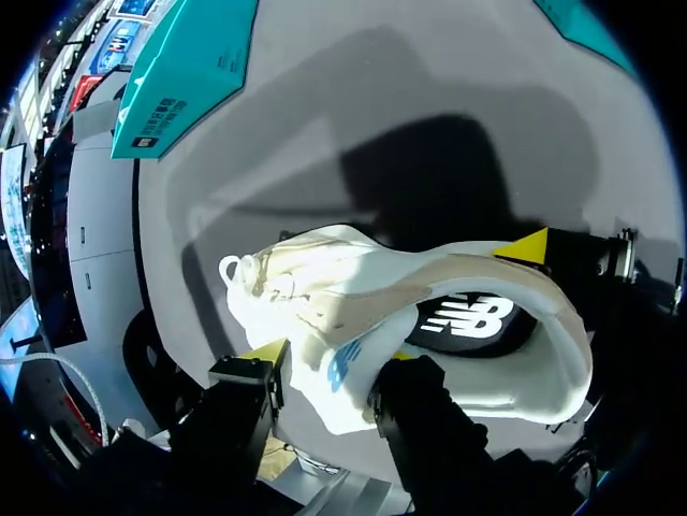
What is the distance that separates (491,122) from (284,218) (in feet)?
0.700

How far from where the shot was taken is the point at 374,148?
0.567 ft

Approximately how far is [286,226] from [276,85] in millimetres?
174

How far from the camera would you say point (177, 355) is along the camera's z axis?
20.96 inches

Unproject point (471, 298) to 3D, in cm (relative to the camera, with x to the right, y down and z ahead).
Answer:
(8.3, 2.5, 12.0)

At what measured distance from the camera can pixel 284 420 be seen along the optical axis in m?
0.307

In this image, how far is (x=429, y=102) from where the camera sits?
0.464ft

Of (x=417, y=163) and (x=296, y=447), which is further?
(x=296, y=447)

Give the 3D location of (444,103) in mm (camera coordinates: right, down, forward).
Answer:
(87, -122, 136)

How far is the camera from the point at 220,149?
26.7 centimetres

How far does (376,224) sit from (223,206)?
212mm

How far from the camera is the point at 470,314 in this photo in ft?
0.398

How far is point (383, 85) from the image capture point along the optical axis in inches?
6.10

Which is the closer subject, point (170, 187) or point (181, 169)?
point (181, 169)

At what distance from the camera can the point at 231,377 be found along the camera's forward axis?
2.79 inches

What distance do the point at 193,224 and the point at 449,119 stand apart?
384 millimetres

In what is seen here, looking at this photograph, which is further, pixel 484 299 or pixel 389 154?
pixel 389 154

